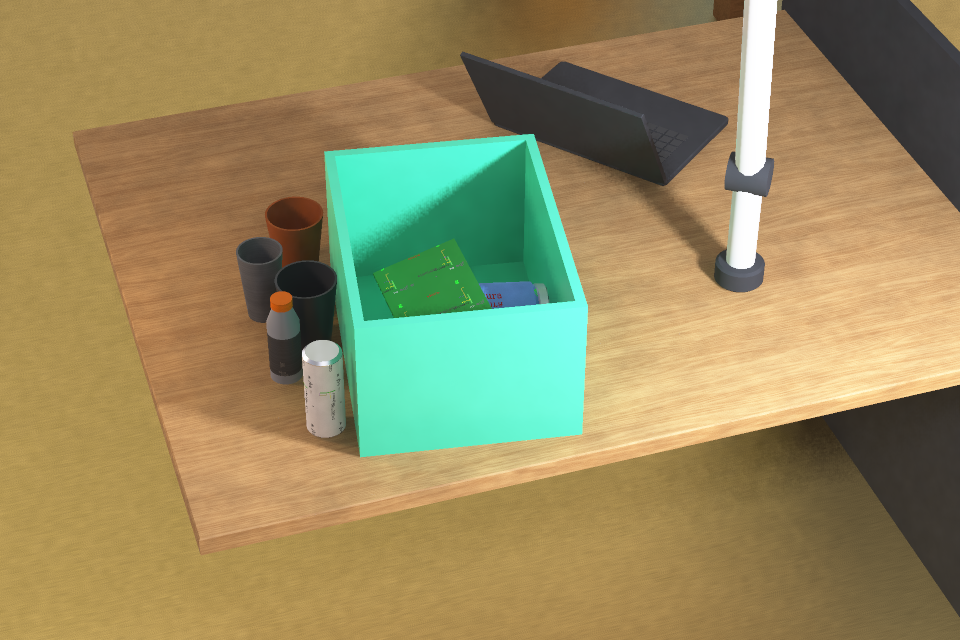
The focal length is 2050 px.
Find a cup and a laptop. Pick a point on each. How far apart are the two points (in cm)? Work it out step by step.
Cup: at (259, 274), depth ~ 287.8 cm
Laptop: at (596, 118), depth ~ 311.3 cm
Gap across the image ~ 54.3 cm
Depth gap = 311.3 - 287.8 = 23.5 cm
Total distance = sqrt(gap across the image**2 + depth gap**2) = sqrt(54.3**2 + 23.5**2) = 59.2 cm
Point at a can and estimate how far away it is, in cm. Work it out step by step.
Position in the image: (324, 388)
Edges: (304, 389), (343, 387)
Apparent size = sqrt((343 - 304)**2 + (389 - 387)**2) = 39 px
Physical size ~ 5.1 cm
Distance from the camera = focal length * physical size / apparent size = 2050 * 5.1 / 39 = 268.1 cm
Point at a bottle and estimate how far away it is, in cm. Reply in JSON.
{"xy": [284, 340], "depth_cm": 278.9}
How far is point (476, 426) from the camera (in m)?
2.721
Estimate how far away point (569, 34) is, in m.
4.886
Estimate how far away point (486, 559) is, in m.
3.535
